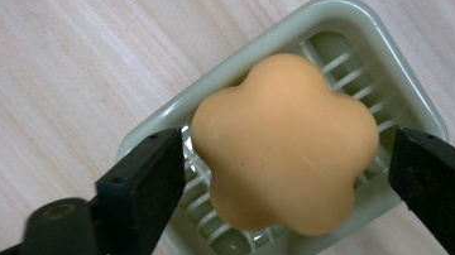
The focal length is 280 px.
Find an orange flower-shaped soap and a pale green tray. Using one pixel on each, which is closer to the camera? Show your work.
Orange flower-shaped soap: at (285, 136), depth ≈ 7.2 cm
Pale green tray: at (334, 32), depth ≈ 11.4 cm
Compare the depths: 7.2 < 11.4
Answer: orange flower-shaped soap
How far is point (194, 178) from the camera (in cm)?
11.7
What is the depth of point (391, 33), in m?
0.13
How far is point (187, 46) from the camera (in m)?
0.14
